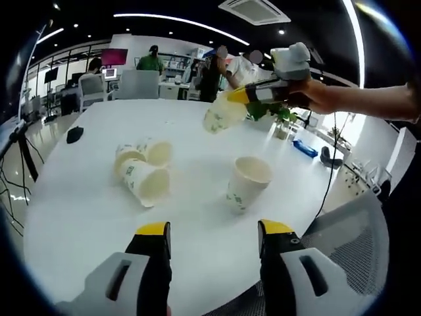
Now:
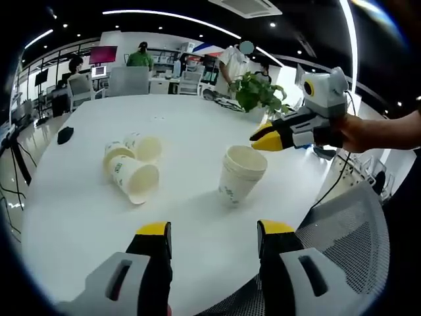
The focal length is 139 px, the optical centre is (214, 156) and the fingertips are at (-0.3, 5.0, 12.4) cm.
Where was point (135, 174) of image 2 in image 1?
[147, 178]
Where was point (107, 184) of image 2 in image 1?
[117, 185]
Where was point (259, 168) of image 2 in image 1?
[266, 176]
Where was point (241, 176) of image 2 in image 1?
[249, 183]
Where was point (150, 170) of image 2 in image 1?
[162, 175]
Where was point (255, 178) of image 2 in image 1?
[262, 186]
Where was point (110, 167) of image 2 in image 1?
[121, 169]
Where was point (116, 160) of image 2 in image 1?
[128, 163]
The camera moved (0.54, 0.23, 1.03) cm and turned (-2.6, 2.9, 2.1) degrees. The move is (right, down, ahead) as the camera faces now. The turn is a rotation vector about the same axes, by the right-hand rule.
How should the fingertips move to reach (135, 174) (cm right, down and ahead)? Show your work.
Match in image 1: (147, 178)
Lens distortion: too large to triangulate
Estimated depth ≈ 18.6 cm
Right of the camera ≈ -12.1 cm
Down from the camera ≈ 2.8 cm
From the fingertips = (right, down, depth) − fingertips = (-12.1, 2.8, 18.6) − (-0.3, 5.0, 12.4) = (-11.8, -2.2, 6.2) cm
Between the fingers? no
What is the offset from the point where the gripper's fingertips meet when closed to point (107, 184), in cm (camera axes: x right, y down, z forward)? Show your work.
Match in image 1: (117, 185)
Lens distortion: too large to triangulate
Estimated depth ≈ 21.9 cm
Right of the camera ≈ -22.0 cm
Down from the camera ≈ 5.6 cm
From the fingertips = (right, down, depth) − fingertips = (-22.0, 5.6, 21.9) − (-0.3, 5.0, 12.4) = (-21.7, 0.6, 9.5) cm
Between the fingers? no
